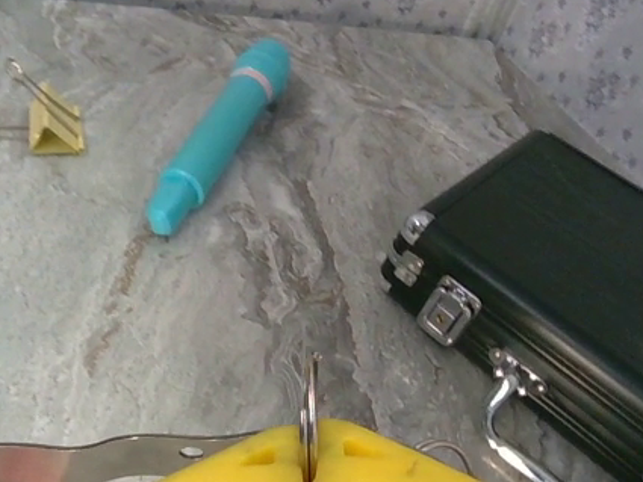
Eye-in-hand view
The camera's distance to the surface at <198, 49> is greater than its distance to the surface at <595, 195> by thirteen centimetres.
For the surface at <406, 50> versus the surface at <427, 473>, the deeper object is the surface at <406, 50>.
Given the surface at <257, 354> and the surface at <316, 154>, the farther one from the lens is the surface at <316, 154>.
From where the picture was taken, the surface at <205, 174> is about thirty-eight centimetres away.
The straight-line distance between the surface at <427, 473> and the surface at <316, 154> is forty-one centimetres.
As the crow flies, the surface at <595, 195> to the surface at <406, 50> is thirty-four centimetres.
